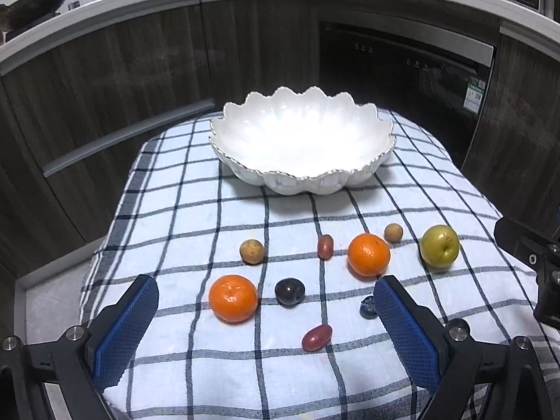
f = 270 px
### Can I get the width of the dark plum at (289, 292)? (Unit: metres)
0.029 metres

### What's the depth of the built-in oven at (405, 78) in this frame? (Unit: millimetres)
618 millimetres

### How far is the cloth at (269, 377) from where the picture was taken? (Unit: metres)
0.193 metres

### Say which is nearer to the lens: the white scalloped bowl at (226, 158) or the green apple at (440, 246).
the green apple

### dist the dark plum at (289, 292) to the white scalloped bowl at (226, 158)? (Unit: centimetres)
18.1 centimetres

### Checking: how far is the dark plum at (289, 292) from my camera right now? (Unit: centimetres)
23.8 centimetres

